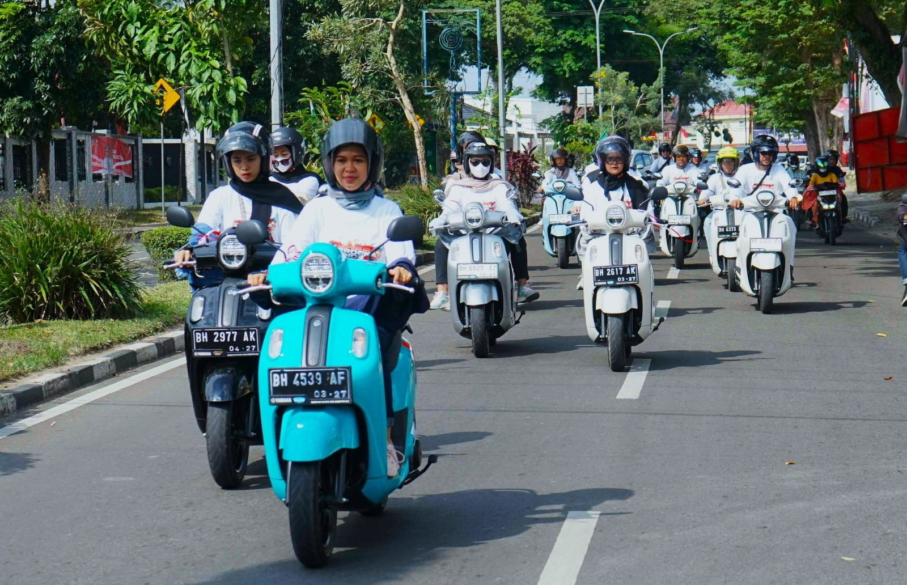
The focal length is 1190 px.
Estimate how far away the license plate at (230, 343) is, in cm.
568.8
